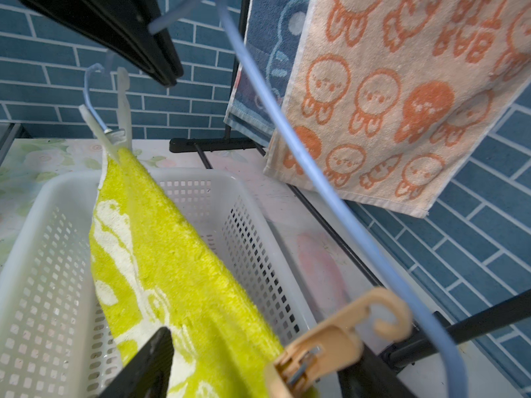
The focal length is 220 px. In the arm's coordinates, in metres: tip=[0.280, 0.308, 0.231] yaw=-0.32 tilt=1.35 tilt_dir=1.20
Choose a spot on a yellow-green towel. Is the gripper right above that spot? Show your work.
Yellow-green towel: pixel (173, 262)
Going straight down, the gripper lands at: (230, 368)
Gap right in the image ~ -0.044 m
Gap up in the image ~ 0.053 m
Image right, in the arm's axes = (cos(yaw), sin(yaw)) = (cos(-0.32), sin(-0.32)) = (0.949, -0.315)
Image up, in the arm's axes = (-sin(yaw), cos(yaw)) = (0.315, 0.949)
Move = gap right * image right + gap up * image up = -0.044 * (0.949, -0.315) + 0.053 * (0.315, 0.949) = (-0.025, 0.064) m
New position = tip + move = (0.280, 0.308) + (-0.025, 0.064) = (0.255, 0.372) m
Length of the move = sqrt((-0.025)**2 + 0.064**2) = 0.069 m
Lined up (within 0.02 m)? 0.069 >= 0.02, so no
